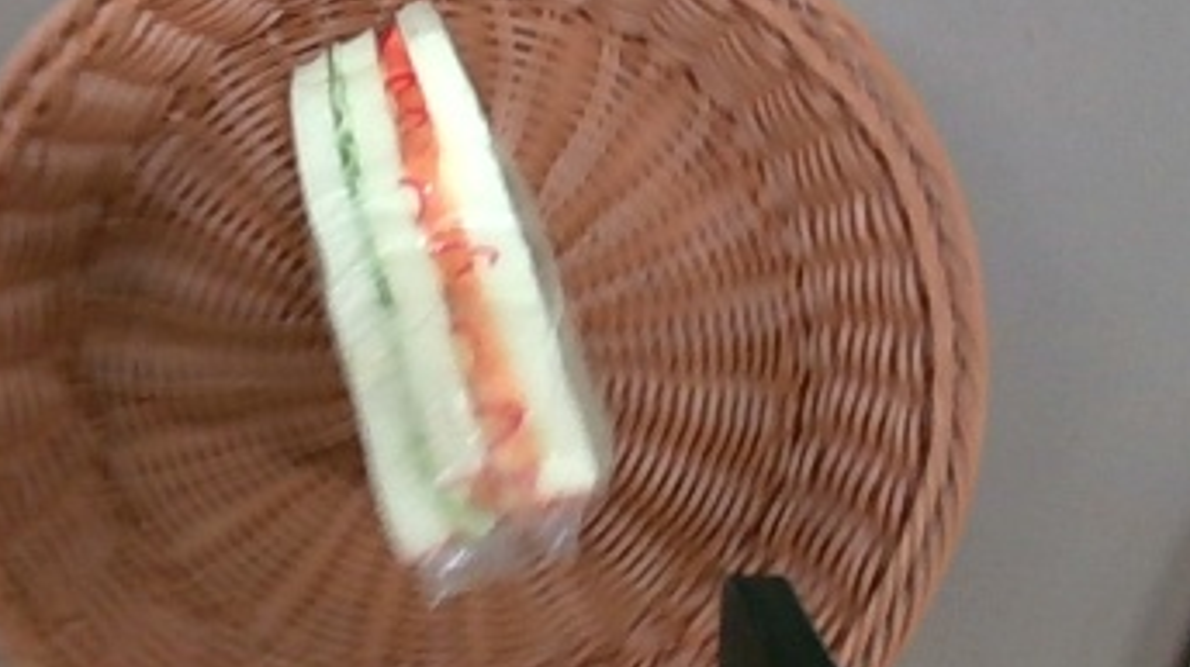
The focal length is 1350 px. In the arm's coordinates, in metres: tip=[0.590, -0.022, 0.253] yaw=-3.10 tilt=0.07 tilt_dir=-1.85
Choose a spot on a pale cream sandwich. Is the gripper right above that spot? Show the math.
Pale cream sandwich: pixel (434, 295)
Going straight down, the gripper lands at: (364, 332)
Error right in the picture ≈ 0.016 m
Error up in the picture ≈ 0.008 m
Picture right, in the arm's axes = (cos(yaw), sin(yaw)) = (cos(-3.10), sin(-3.10)) = (-0.999, -0.042)
Picture up, in the arm's axes = (-sin(yaw), cos(yaw)) = (0.042, -0.999)
Move = error right × picture right + error up × picture up = 0.016 × (-0.999, -0.042) + 0.008 × (0.042, -0.999) = (-0.016, -0.009) m
Goal = tip + move = (0.590, -0.022) + (-0.016, -0.009) = (0.574, -0.031) m
Length of the move = √((-0.016)² + (-0.009)²) = 0.018 m
Lined up (within 0.02 m)? 0.018 < 0.02, so yes
